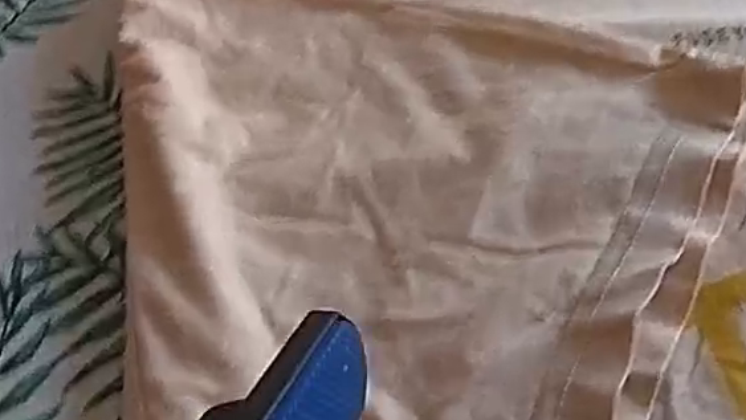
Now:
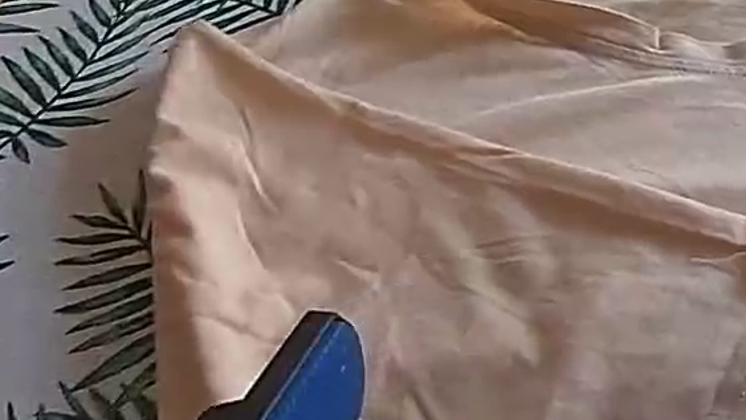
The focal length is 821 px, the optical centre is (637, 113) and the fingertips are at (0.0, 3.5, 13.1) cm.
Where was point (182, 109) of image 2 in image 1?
out of view
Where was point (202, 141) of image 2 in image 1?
[167, 11]
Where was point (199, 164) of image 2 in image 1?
[164, 30]
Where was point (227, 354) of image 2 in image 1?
[190, 170]
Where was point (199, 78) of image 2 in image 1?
out of view
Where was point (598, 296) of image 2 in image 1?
[526, 108]
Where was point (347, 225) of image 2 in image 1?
[299, 68]
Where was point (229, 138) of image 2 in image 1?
[191, 11]
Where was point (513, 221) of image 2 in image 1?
[448, 56]
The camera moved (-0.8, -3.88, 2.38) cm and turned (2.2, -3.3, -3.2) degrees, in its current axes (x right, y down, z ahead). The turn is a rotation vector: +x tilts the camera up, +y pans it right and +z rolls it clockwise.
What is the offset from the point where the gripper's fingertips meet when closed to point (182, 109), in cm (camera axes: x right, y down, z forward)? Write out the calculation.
In image 1: out of view, so can't triangulate
Depth by eye: about 21.6 cm
Right of the camera: about -13.5 cm
Down from the camera: about -0.1 cm
From the fingertips = (right, down, depth) - fingertips = (-13.5, -0.1, 21.6) - (0.0, 3.5, 13.1) = (-13.5, -3.6, 8.5) cm
If I closed now, would that point be between the fingertips? no
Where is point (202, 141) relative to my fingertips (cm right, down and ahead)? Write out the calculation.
In image 1: (167, 11)
Lens distortion: too large to triangulate
Depth by eye: about 21.3 cm
Right of the camera: about -12.6 cm
Down from the camera: about 0.8 cm
From the fingertips = (right, down, depth) - fingertips = (-12.6, 0.8, 21.3) - (0.0, 3.5, 13.1) = (-12.6, -2.7, 8.2) cm
If I closed now, would that point be between the fingertips? no
